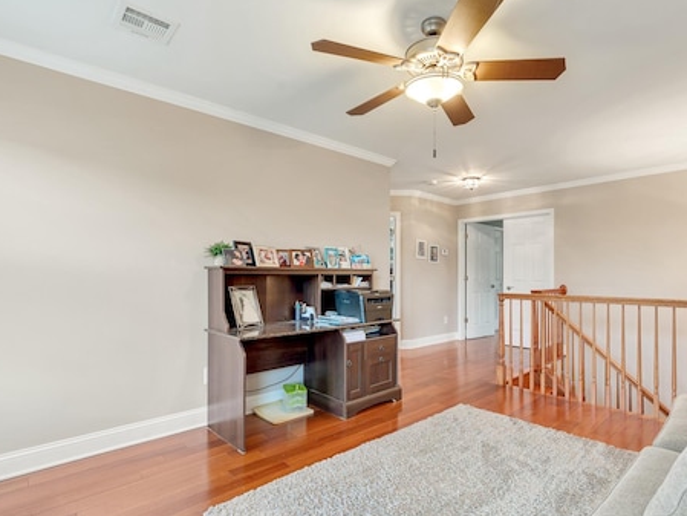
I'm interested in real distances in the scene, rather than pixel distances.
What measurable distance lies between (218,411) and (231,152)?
201 cm

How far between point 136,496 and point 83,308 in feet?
4.02

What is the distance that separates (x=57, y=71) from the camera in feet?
8.95

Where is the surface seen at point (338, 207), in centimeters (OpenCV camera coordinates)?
(-1, -50, 403)

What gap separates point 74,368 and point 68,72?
186cm

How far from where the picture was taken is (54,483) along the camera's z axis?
7.89ft

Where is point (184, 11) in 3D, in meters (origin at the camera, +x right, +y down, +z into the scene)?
(-0.78, -1.25, 2.17)

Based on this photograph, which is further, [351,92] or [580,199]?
[580,199]

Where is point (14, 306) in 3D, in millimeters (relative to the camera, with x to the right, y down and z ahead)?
(-1891, 296, 2572)

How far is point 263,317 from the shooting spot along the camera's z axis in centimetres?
341

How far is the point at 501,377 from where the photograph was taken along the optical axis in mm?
3724

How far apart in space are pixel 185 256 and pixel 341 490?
2.01m

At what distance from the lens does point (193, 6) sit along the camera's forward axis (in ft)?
6.97

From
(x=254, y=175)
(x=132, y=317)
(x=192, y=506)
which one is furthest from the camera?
(x=254, y=175)

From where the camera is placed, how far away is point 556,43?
7.08 ft

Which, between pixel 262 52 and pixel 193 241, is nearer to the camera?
pixel 262 52

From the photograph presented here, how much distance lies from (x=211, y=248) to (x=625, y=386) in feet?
11.7

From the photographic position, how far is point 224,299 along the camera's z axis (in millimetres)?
3033

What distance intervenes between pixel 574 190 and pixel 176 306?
512 cm

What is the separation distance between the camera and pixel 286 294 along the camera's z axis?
3.53 meters

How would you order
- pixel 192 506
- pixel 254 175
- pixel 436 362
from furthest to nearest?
pixel 436 362 > pixel 254 175 > pixel 192 506

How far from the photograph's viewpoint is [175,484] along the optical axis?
2.30m

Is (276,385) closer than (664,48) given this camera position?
No
